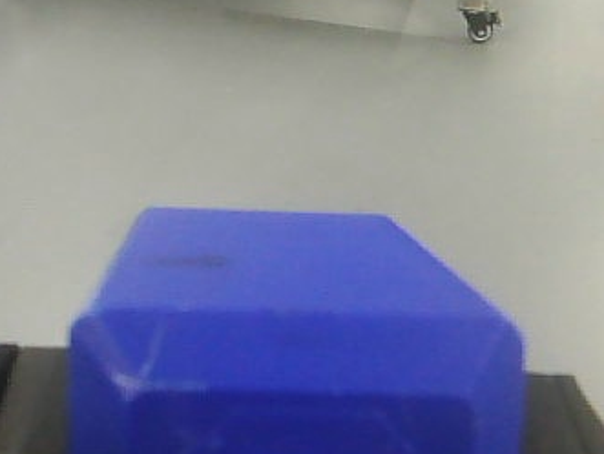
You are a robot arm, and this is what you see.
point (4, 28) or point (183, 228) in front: Point (183, 228).
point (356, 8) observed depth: 2.65 m.
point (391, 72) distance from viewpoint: 2.33 m.
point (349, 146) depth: 2.02 m.
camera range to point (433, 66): 2.36 m.
